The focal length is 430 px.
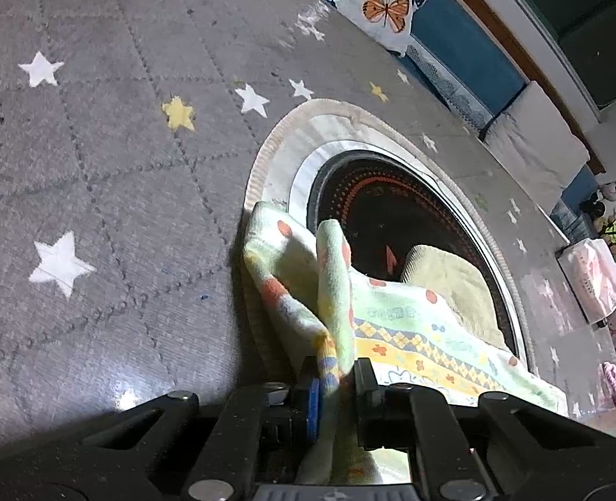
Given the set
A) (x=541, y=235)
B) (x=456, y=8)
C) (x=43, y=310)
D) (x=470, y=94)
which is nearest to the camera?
(x=43, y=310)

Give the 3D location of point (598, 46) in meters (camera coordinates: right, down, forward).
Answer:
(1.968, -1.440, 2.248)

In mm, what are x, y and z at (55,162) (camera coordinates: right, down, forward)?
(-103, -36, 153)

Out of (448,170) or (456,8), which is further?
(456,8)

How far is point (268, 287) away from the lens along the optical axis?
17.5 cm

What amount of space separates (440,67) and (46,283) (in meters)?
1.950

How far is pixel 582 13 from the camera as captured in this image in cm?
212.1

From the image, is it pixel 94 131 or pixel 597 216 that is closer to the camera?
pixel 94 131

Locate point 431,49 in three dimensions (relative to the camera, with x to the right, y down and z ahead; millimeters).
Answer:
(532, -893, 1710)

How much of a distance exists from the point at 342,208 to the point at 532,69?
7.841 ft

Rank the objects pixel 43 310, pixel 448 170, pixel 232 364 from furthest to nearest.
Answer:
1. pixel 448 170
2. pixel 232 364
3. pixel 43 310

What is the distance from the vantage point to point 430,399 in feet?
0.318

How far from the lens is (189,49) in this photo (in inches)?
9.63

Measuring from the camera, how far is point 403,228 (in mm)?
315

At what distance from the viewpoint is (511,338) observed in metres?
0.358

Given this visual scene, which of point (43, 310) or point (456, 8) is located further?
point (456, 8)

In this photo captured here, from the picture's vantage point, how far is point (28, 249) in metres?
0.131

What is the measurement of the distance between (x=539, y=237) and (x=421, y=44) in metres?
1.437

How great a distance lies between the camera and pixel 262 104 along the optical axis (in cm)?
26.6

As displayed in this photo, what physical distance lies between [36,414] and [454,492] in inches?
4.71

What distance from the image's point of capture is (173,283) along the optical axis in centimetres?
16.6

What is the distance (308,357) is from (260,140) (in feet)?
0.476

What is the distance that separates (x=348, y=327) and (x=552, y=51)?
283.4 cm
